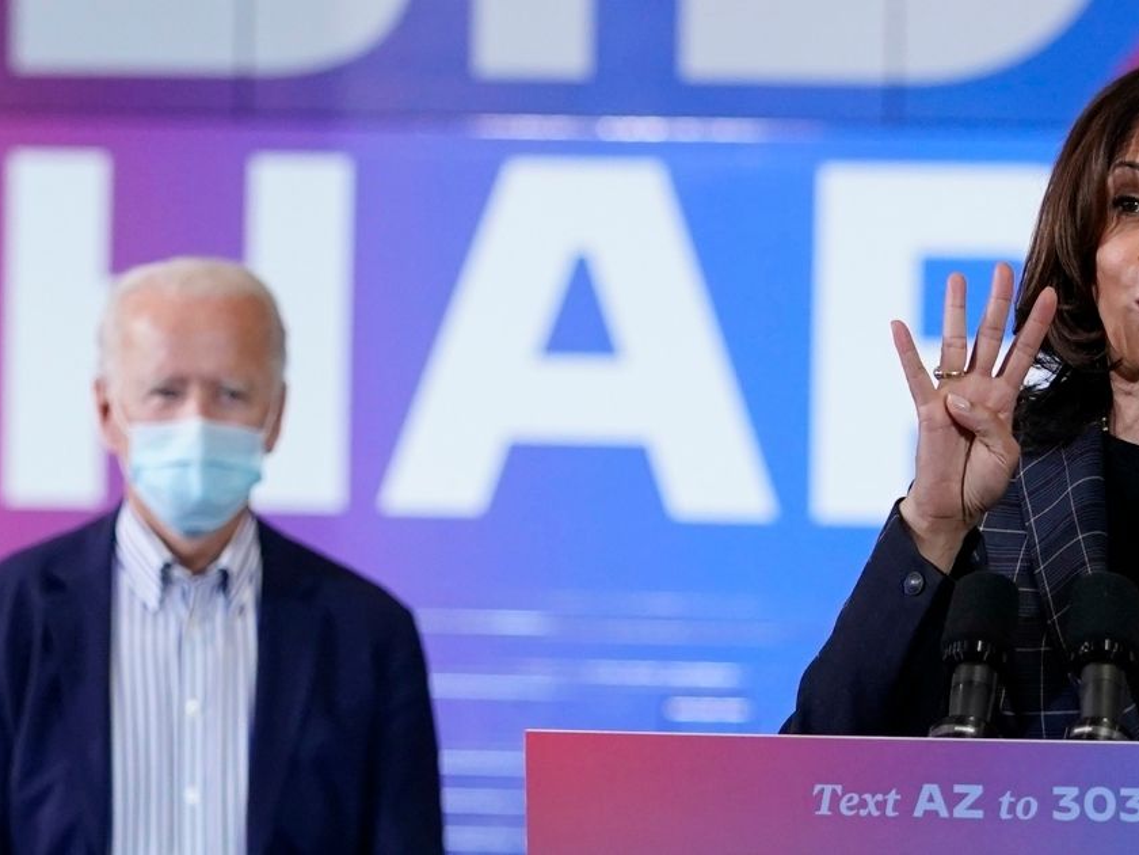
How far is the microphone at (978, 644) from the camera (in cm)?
595.2
